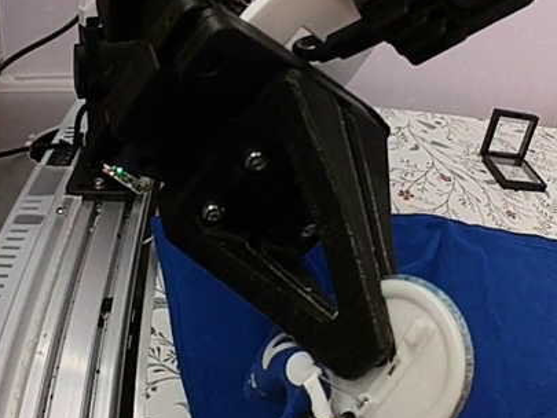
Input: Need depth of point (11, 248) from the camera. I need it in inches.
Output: 13.9 inches
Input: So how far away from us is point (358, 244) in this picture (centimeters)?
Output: 11.0 centimeters
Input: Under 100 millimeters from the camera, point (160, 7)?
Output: No
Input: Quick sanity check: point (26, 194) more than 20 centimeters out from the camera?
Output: Yes
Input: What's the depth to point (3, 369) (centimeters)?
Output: 26.4 centimeters
